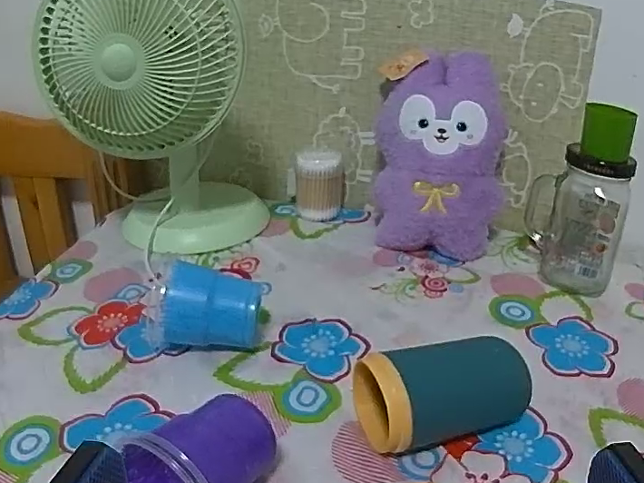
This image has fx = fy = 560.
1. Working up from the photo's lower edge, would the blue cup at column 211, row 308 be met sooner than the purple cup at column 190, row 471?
no
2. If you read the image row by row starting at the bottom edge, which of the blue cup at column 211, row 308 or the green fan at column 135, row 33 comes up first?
the blue cup
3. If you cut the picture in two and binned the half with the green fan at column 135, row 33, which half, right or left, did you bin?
left
